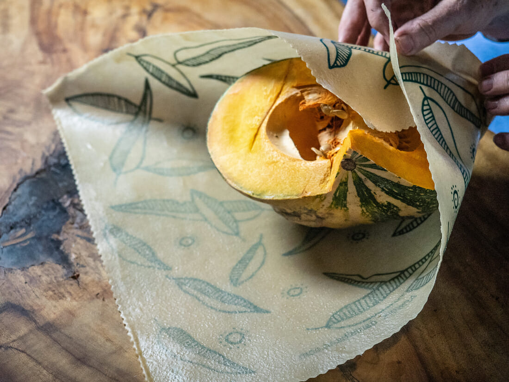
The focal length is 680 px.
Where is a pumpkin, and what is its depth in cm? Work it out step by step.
Pixel: (314, 152)
Edges: (214, 107), (437, 205)
Span in the image = sqrt((437 - 214)^2 + (205 - 107)^2) = 244 px
True span ≈ 16.5 cm
Depth = focal length * true span / span in the image = 680 * 16.5 / 244 = 46.0 cm
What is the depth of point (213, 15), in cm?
64.9
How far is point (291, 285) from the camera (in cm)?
48.9
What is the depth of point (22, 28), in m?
0.637
